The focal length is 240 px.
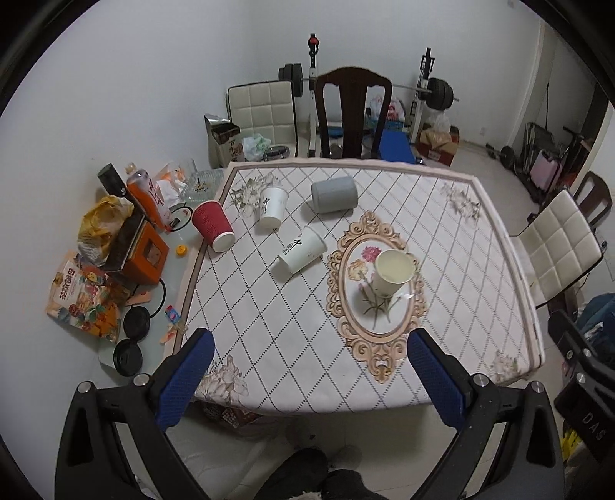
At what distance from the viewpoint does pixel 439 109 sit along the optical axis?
152.2 centimetres

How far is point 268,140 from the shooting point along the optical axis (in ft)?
4.12

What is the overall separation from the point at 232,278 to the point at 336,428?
0.86 m

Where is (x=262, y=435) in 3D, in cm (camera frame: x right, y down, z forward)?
(-13.7, 51.7, 55.0)

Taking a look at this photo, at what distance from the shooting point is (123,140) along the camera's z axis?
0.47 metres

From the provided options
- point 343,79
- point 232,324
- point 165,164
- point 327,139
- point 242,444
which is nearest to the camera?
point 232,324

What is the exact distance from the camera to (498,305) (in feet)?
1.43

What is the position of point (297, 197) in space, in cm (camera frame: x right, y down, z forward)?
(-3.2, -17.3, 63.2)

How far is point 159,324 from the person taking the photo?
1.477 ft

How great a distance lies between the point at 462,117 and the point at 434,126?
683mm

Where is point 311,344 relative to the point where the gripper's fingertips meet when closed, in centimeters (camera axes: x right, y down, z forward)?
(0.6, 12.1, 29.3)

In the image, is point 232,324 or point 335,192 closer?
point 232,324

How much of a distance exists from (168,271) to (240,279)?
0.21 m

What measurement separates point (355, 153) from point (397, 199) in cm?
78.0

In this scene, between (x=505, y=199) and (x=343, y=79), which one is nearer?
(x=343, y=79)

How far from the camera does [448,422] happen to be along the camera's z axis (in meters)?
0.06

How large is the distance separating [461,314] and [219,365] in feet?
1.70

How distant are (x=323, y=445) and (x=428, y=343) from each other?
107.9 cm

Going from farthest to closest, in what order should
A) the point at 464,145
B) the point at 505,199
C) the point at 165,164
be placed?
the point at 464,145, the point at 505,199, the point at 165,164

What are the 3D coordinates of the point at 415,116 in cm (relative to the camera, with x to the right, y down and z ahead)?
(101.5, -137.6, 178.2)

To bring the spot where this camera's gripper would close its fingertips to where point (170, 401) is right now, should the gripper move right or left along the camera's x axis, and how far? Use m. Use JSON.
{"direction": "left", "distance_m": 0.051}

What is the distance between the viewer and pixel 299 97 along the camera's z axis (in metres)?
1.78

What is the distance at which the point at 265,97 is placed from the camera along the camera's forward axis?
1.12m

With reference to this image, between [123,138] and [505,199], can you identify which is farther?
[505,199]

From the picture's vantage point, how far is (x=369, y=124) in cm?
180.4

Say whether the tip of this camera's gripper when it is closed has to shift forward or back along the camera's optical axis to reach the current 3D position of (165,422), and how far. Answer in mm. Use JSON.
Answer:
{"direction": "back", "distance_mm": 73}

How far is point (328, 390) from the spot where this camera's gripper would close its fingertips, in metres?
0.32
